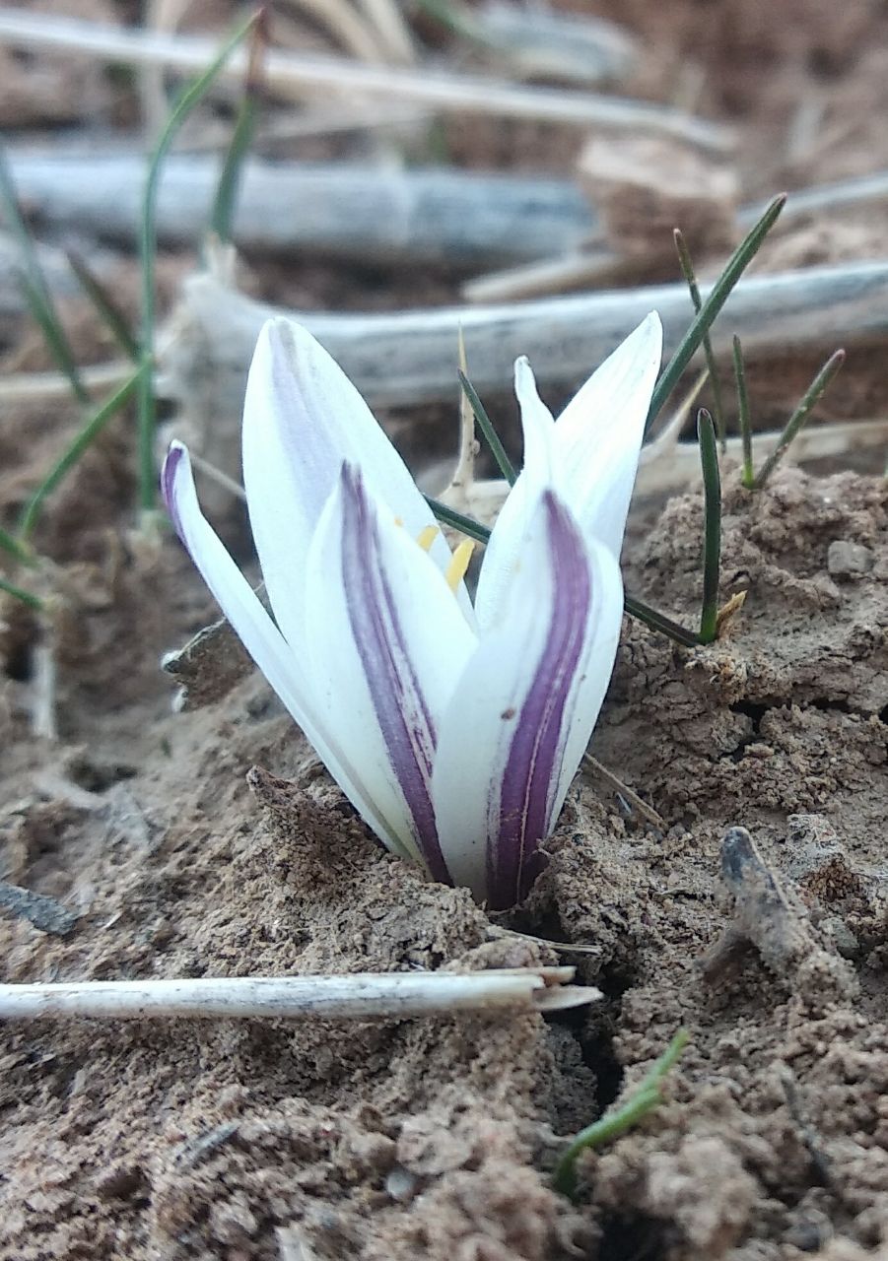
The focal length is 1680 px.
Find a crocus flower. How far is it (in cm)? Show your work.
Position in the image: (410, 617)
Edges: (305, 329), (521, 895)
Size in the image = √((521 - 305)² + (895 - 329)²) = 606 px
Real size ≈ 3.8 cm
Distance from the camera = focal length × real size / size in the image = 1680 × 3.8 / 606 = 10.5 cm
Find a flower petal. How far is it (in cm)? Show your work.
Position in the image: (527, 706)
Edges: (474, 892), (569, 513)
Size in the image = √((569 - 474)² + (892 - 513)²) = 391 px
Real size ≈ 2.4 cm
Distance from the camera = focal length × real size / size in the image = 1680 × 2.4 / 391 = 10.3 cm
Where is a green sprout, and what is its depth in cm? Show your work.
Position in the image: (148, 260)
Edges: (140, 505), (253, 14)
Size in the image = √((253 - 140)² + (505 - 14)²) = 504 px
Real size ≈ 4.8 cm
Distance from the camera = focal length × real size / size in the image = 1680 × 4.8 / 504 = 16.0 cm
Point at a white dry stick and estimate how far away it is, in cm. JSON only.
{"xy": [43, 689], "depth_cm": 15.0}
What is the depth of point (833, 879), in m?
0.110
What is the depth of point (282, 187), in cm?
21.4
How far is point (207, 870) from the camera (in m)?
0.121
